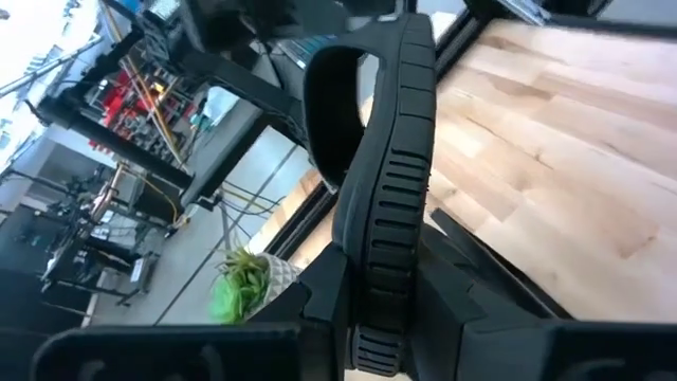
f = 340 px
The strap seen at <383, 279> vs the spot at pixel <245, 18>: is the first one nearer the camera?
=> Yep.
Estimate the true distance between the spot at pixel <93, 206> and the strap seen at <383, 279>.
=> 189.7 in.
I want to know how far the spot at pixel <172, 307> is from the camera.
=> 123.1 in.
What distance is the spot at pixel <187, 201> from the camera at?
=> 38.9 in.
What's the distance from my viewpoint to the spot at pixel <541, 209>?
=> 15.7 in.
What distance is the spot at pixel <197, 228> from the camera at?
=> 143.6 in.
